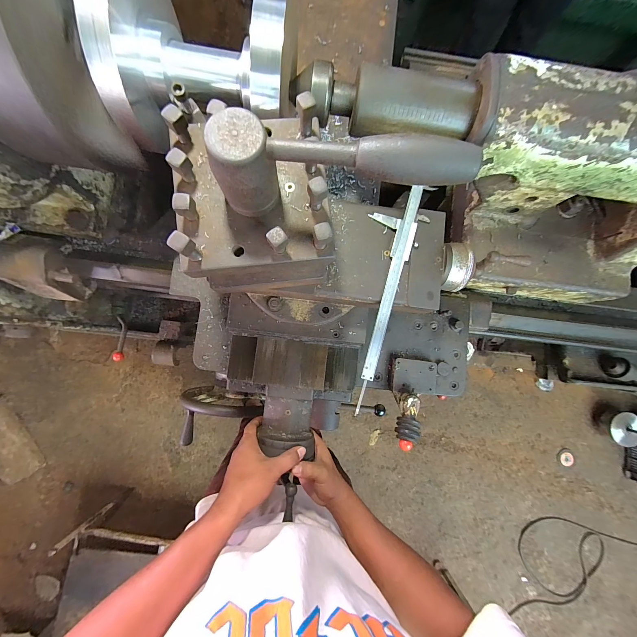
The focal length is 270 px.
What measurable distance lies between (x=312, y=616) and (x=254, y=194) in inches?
14.59

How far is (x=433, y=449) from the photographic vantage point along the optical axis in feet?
4.57

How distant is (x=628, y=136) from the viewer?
289 millimetres

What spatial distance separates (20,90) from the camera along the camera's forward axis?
9.47 inches

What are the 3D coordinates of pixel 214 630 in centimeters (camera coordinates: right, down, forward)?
(-8.7, 26.1, 22.7)

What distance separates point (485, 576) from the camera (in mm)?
1340

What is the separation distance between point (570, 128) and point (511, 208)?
0.17m

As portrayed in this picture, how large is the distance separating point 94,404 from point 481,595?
2.08 m

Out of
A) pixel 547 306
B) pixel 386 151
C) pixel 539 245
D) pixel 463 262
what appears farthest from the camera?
pixel 547 306

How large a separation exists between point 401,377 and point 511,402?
1.35 m

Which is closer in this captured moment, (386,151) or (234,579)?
(386,151)

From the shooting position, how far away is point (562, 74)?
28.4cm

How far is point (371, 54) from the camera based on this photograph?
1.565 ft

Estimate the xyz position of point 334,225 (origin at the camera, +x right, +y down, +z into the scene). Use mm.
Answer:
(23, -127, 372)

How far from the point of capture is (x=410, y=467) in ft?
4.54

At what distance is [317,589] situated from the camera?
284 millimetres

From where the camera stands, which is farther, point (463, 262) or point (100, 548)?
point (100, 548)

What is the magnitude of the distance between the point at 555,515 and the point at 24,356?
2.76 meters

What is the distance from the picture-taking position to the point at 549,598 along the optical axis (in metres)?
1.36

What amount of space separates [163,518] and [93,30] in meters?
1.71

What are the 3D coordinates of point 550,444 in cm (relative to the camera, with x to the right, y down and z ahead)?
(122.1, 66.4, 142.7)

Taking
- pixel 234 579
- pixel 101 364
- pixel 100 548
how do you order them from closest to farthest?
pixel 234 579
pixel 100 548
pixel 101 364
